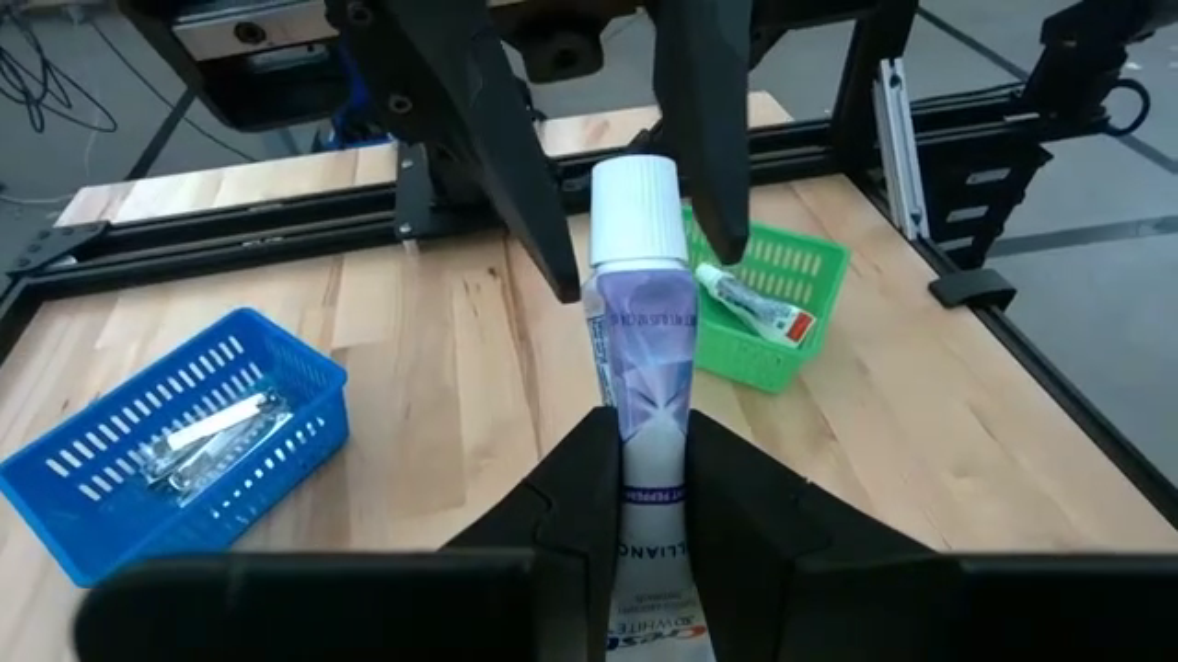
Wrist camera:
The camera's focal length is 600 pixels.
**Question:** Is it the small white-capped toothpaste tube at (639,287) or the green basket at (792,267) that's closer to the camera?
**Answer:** The small white-capped toothpaste tube.

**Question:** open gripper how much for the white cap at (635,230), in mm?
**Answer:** 14 mm.

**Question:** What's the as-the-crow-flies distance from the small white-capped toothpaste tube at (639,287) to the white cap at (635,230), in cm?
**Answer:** 1.0 cm.

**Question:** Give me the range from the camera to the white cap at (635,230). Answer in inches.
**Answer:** 3.7 in.

